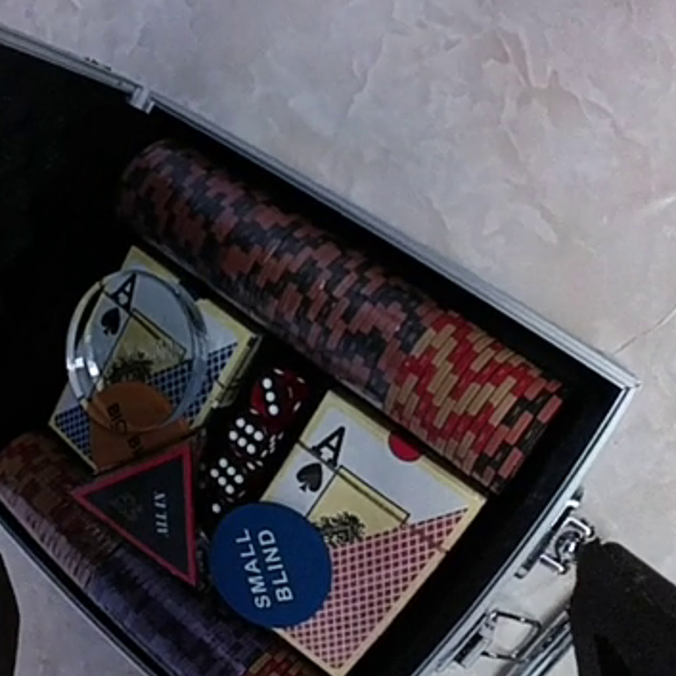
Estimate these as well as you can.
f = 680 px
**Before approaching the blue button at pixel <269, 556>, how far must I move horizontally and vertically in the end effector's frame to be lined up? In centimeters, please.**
Shift 0.6cm to the left and 10.5cm down.

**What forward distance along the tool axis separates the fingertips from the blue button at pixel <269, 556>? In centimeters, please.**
About 9.3cm.

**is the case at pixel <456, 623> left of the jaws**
No

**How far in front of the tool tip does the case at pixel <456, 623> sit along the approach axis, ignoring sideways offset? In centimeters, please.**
Roughly 5.9cm ahead of the tips.

